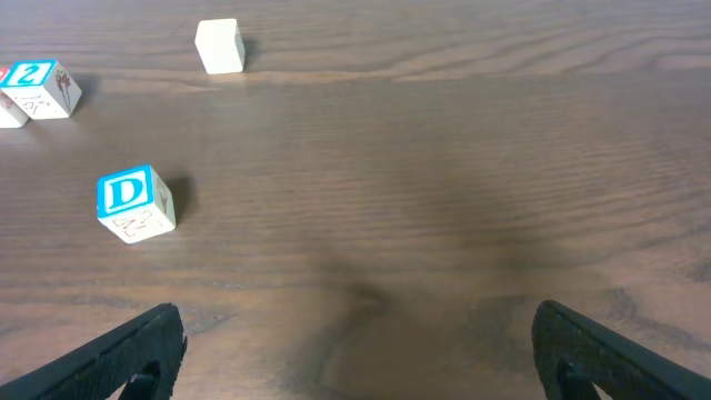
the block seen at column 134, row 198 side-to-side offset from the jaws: Left: 12.0 centimeters
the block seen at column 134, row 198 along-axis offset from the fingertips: 10.6 centimeters
